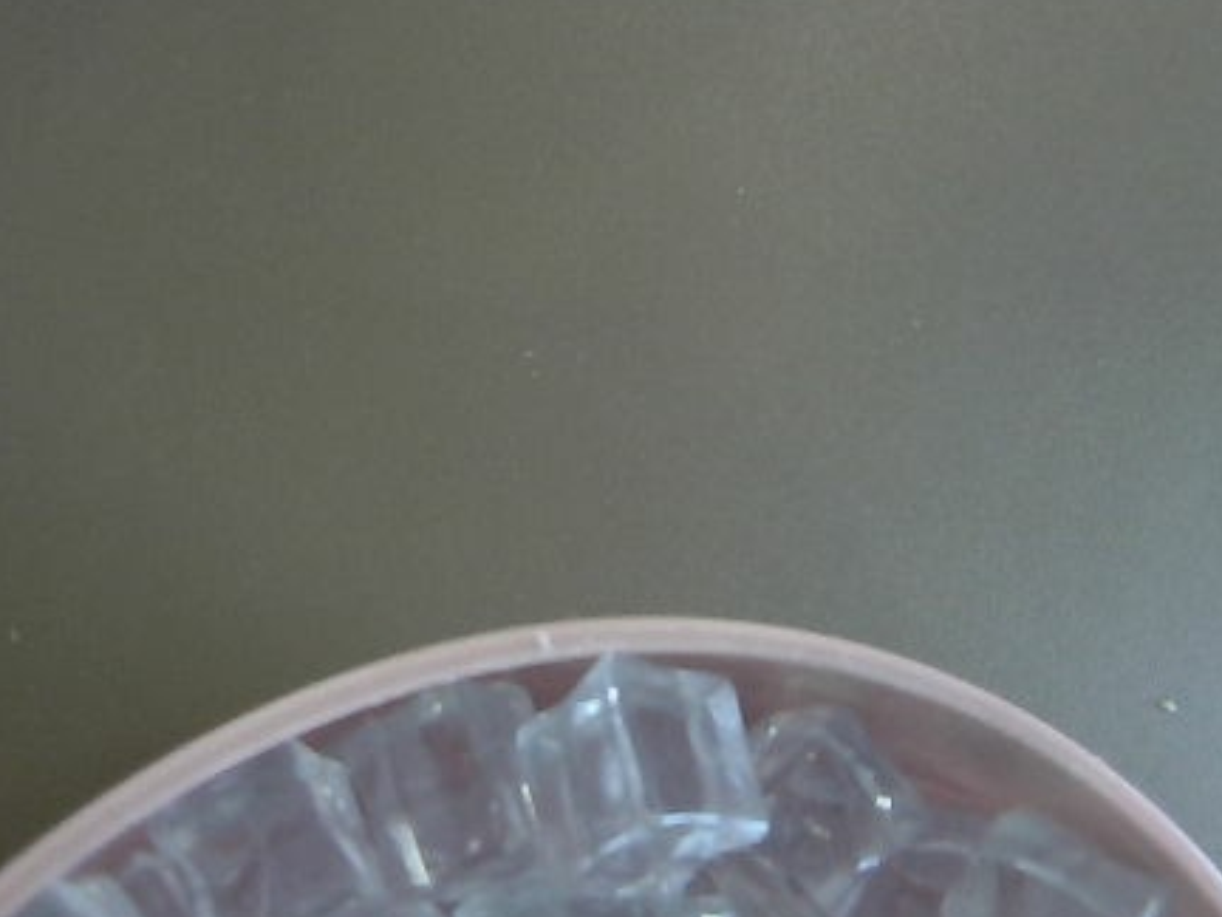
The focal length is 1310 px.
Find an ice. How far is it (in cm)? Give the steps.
Location: (640, 771)
Edge pixels: (531, 792), (745, 736)
Span in the image = √((745 - 531)² + (792 - 736)²) = 221 px
Actual span ≈ 2.7 cm
Depth = focal length × actual span / span in the image = 1310 × 2.7 / 221 = 16.0 cm
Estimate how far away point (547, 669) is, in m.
0.163
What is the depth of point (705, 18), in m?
0.256
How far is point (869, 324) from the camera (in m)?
0.260
